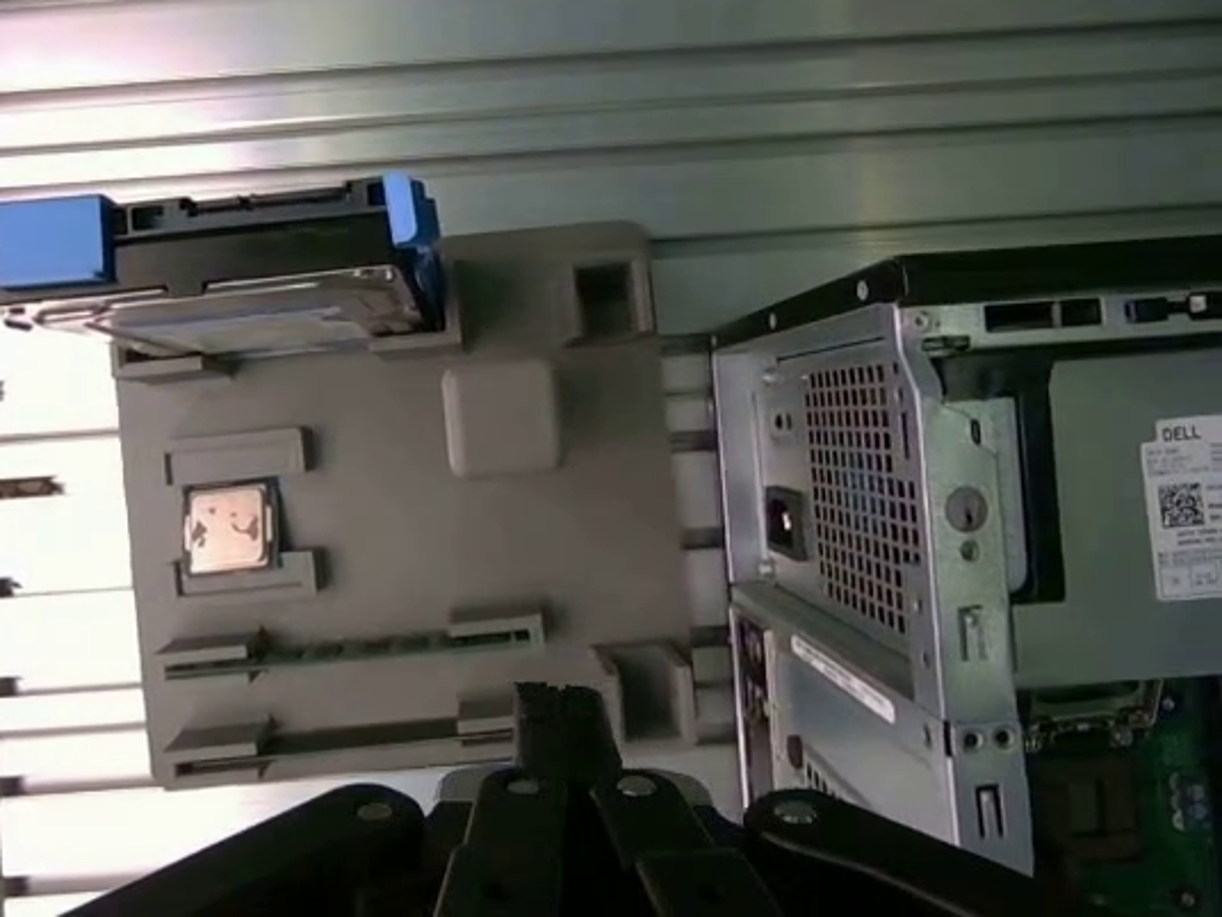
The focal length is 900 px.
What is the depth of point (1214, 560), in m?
0.210
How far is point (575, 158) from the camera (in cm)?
37.4
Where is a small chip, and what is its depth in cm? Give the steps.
Position in the image: (226, 518)
Edge pixels: (186, 533), (272, 525)
Apparent size = sqrt((272 - 186)**2 + (533 - 525)**2) = 86 px
True size ~ 3.4 cm
Depth = focal length * true size / apparent size = 900 * 3.4 / 86 = 35.6 cm
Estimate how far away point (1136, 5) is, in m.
0.380
